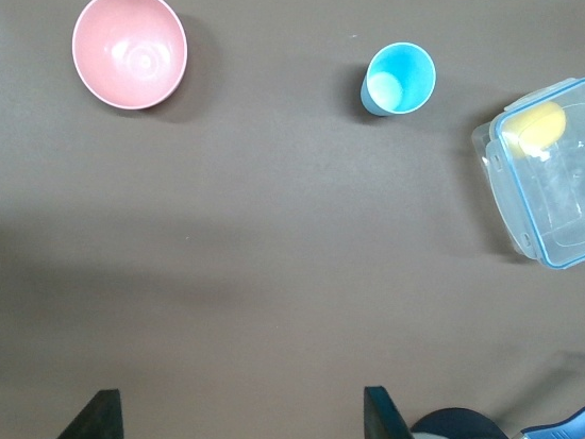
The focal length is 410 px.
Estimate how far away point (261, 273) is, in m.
0.57
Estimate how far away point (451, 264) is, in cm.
56.8
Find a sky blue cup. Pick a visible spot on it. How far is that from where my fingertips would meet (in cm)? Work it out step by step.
Where the fingertips would meet: pixel (244, 392), depth ~ 16.4 cm
Sky blue cup: pixel (398, 86), depth ~ 53.3 cm
Ahead = object depth - fingertip depth = 53.3 - 16.4 = 36.9 cm
Right of the fingertips ~ 17.5 cm
Down from the fingertips ~ -26.3 cm
Distance = sqrt(ahead**2 + right**2 + down**2) = sqrt(36.9**2 + 17.5**2 + (-26.3)**2) = 48.6 cm
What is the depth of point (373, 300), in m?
0.57
